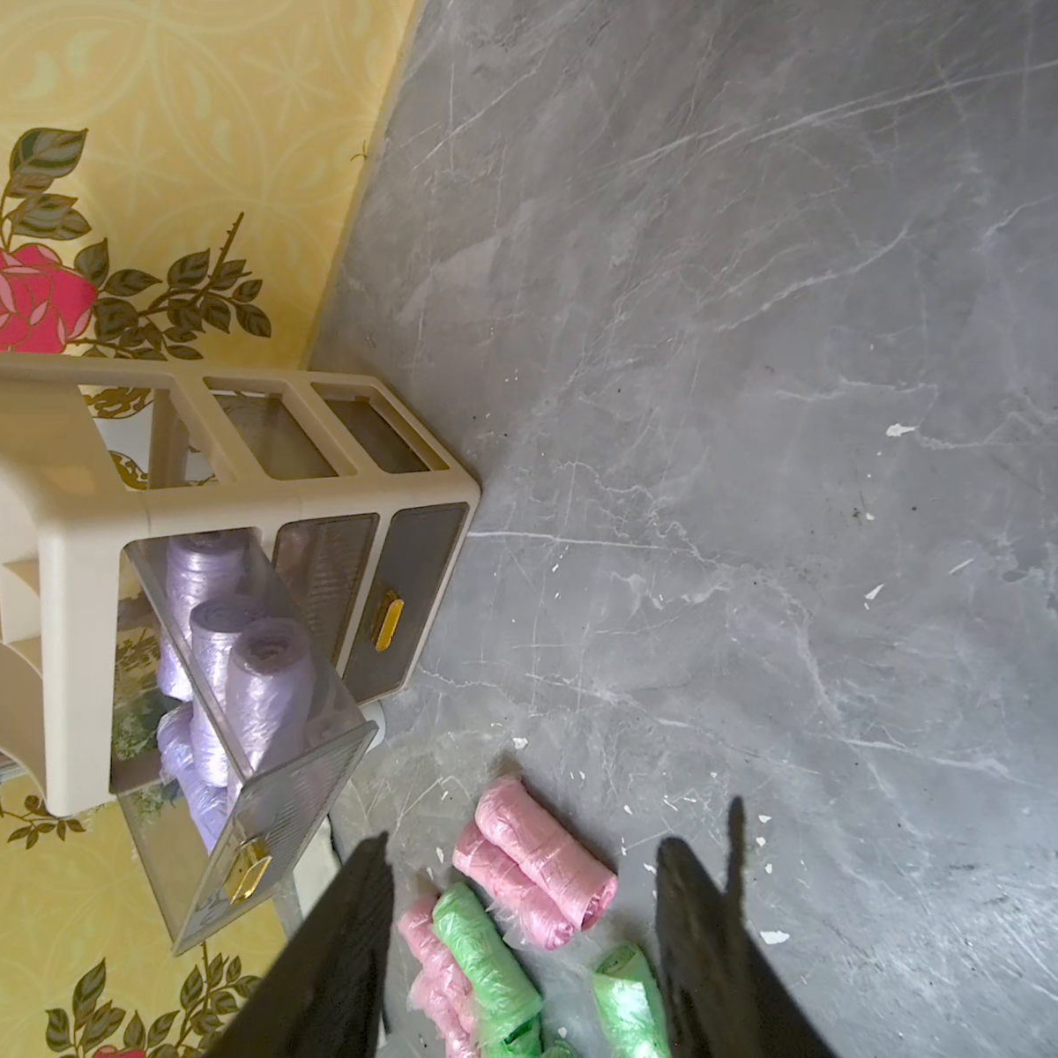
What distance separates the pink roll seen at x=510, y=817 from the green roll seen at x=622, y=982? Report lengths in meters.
roughly 0.110 m
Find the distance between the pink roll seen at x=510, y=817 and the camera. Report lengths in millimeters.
roughly 415 mm
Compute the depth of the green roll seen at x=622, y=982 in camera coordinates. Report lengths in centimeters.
roughly 35.4 cm
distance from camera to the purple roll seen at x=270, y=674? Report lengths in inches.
roughly 10.7 in
